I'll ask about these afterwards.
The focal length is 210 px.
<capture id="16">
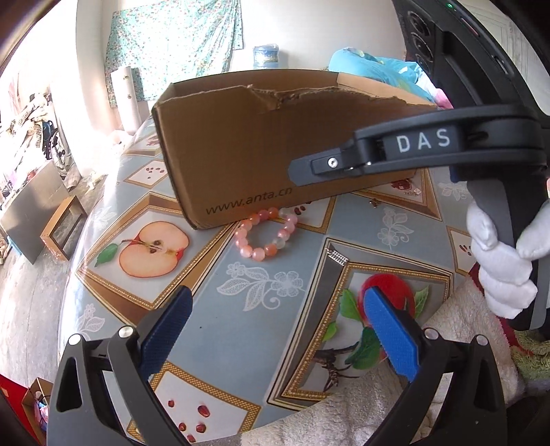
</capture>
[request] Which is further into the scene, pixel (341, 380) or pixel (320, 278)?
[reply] pixel (320, 278)
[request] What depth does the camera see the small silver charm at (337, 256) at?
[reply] approximately 16.3 cm
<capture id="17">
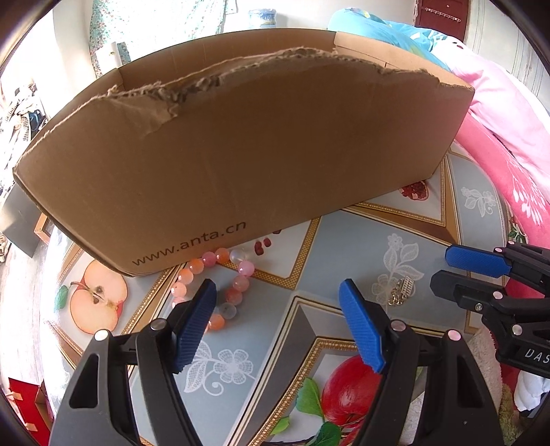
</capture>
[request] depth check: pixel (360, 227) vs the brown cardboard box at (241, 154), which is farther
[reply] pixel (360, 227)
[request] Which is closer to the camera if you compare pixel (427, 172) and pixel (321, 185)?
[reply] pixel (321, 185)
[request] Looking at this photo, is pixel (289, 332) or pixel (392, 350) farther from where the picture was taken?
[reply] pixel (289, 332)
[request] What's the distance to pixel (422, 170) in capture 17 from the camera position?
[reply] approximately 15.5 cm
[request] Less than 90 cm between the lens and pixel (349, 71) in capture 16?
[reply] yes
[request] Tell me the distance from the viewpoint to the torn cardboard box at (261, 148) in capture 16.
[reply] approximately 14.4 cm
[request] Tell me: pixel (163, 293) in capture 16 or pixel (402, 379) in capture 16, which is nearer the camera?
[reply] pixel (402, 379) in capture 16
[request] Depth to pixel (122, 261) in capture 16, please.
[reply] approximately 15.2 cm
